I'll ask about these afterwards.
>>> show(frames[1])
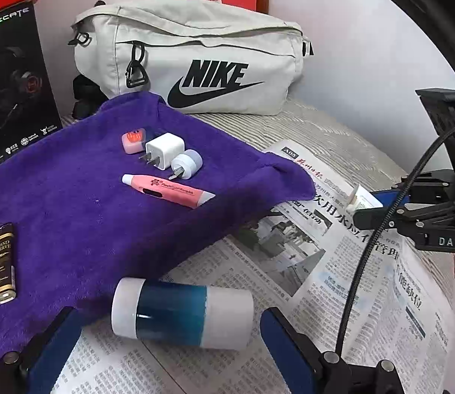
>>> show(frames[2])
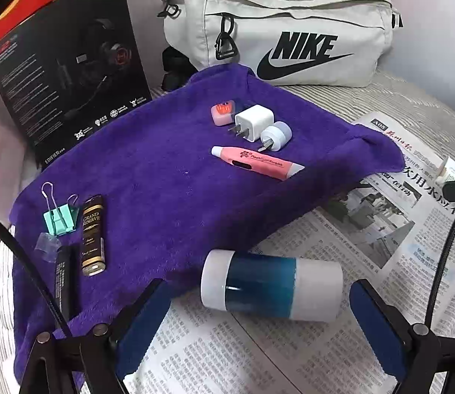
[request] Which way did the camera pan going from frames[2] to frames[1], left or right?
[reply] right
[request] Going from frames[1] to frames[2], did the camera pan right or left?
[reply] left
